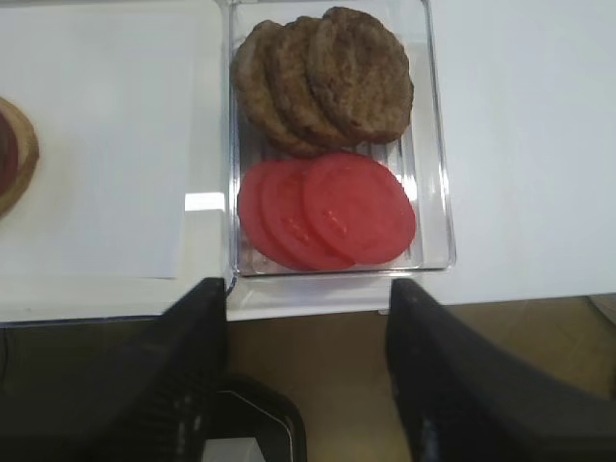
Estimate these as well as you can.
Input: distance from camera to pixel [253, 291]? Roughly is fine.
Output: 318 mm
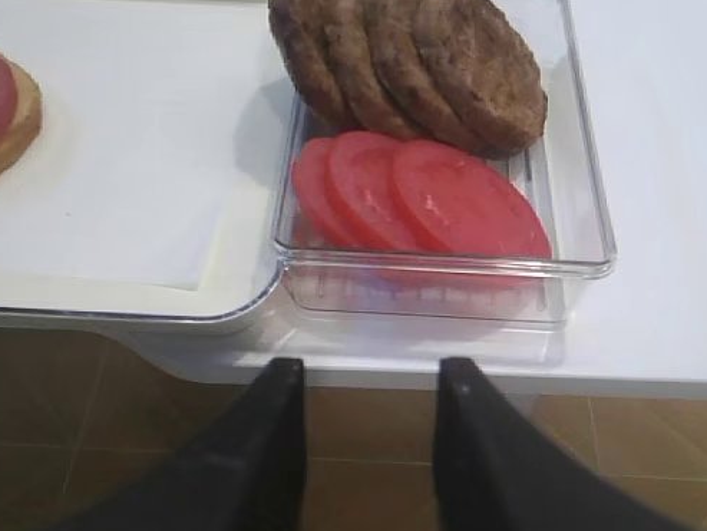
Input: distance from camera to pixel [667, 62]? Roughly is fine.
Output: 411 mm
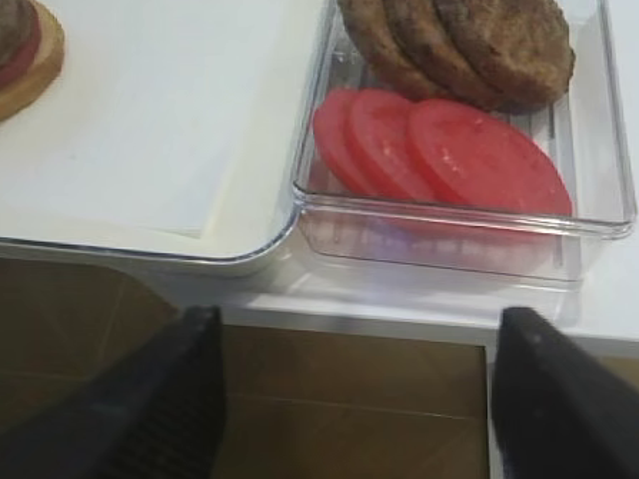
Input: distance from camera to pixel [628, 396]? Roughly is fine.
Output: 86 mm
